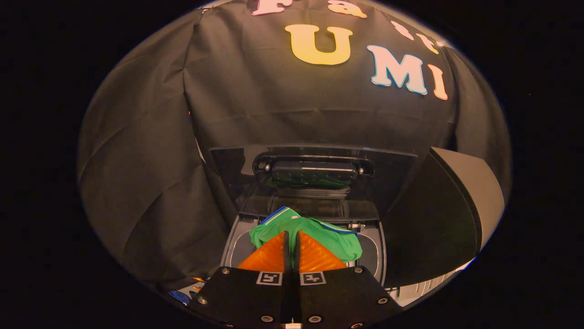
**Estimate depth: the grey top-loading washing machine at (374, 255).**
270 millimetres.

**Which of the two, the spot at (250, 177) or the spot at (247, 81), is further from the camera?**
The spot at (247, 81).

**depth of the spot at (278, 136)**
700 millimetres.

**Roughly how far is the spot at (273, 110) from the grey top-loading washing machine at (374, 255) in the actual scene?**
712 millimetres.

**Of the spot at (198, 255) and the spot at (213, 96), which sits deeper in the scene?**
The spot at (198, 255).

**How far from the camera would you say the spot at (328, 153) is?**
227 millimetres.

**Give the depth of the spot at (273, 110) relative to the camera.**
618 millimetres.

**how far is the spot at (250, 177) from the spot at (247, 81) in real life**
524 millimetres.

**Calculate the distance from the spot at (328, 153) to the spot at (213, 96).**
580 millimetres.

